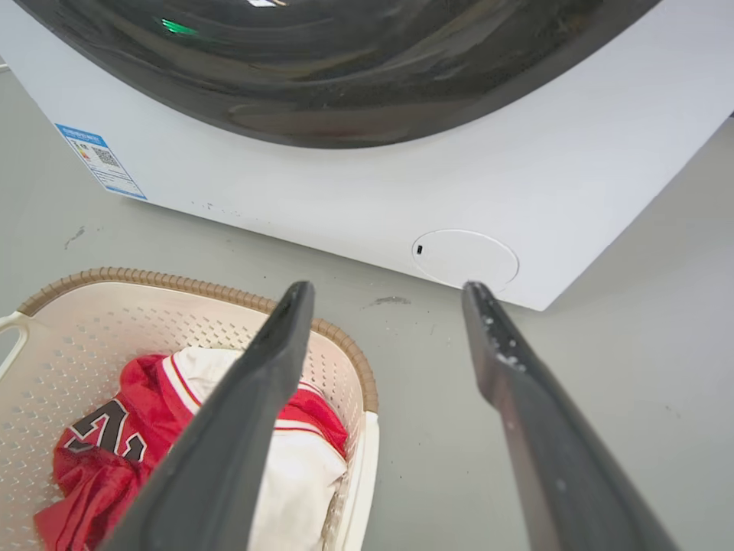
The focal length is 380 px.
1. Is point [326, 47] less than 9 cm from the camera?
No.
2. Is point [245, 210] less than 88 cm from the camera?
Yes.
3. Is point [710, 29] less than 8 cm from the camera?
No.
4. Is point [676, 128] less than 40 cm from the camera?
Yes.
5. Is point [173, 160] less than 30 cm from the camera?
No.
